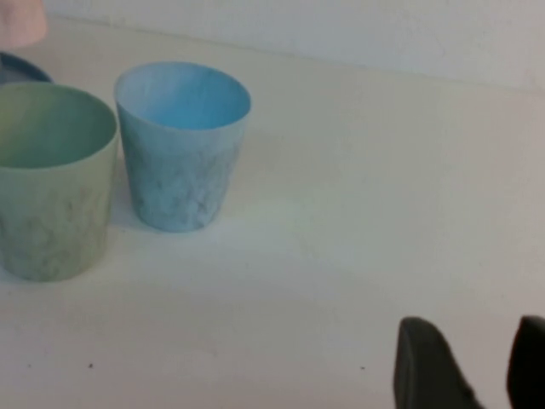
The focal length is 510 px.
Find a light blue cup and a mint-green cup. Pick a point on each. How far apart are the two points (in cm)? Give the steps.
Light blue cup: pixel (182, 145), depth ≈ 28.9 cm
Mint-green cup: pixel (52, 179), depth ≈ 24.2 cm
Difference in the image plane ≈ 5.7 cm
Depth difference = 28.9 − 24.2 = 4.7 cm
Distance = √(difference in the image plane² + depth difference²) = √(5.7² + 4.7²) = 7.4 cm
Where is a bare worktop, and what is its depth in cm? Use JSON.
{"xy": [358, 213], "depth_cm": 39.7}
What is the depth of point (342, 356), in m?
0.30
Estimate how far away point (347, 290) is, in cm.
33.7
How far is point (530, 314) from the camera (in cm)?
35.7
